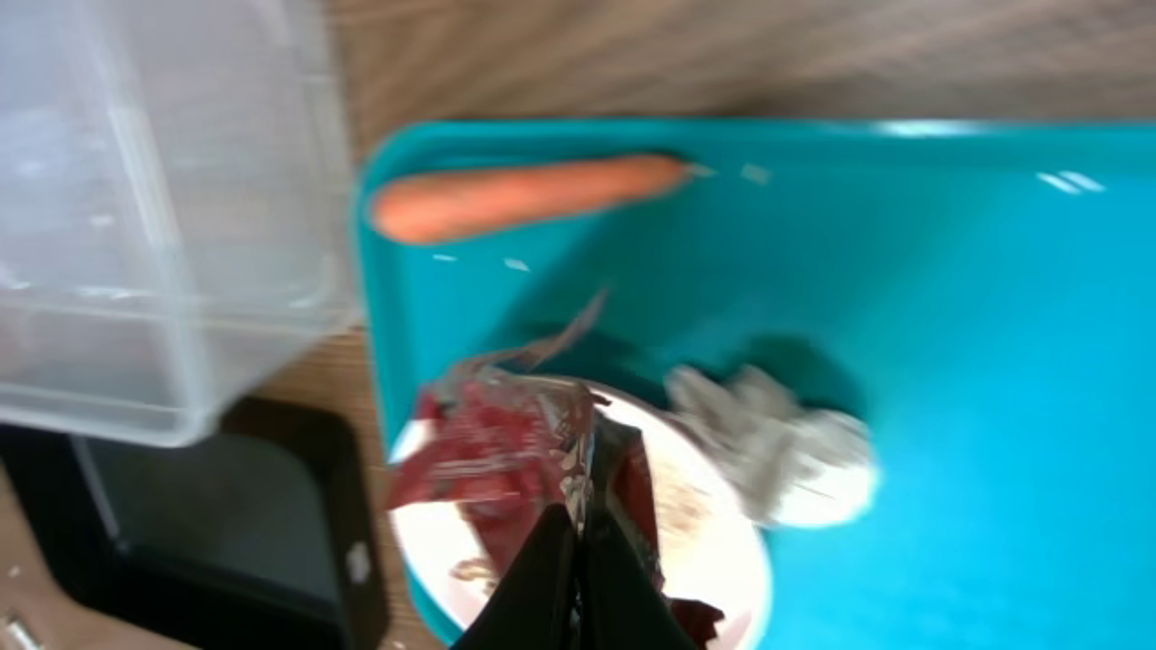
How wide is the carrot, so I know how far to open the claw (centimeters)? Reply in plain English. Close to 2.0cm.
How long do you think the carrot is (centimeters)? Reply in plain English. close to 12.5cm
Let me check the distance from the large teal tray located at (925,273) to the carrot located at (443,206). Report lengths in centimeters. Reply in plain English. About 17.8cm.
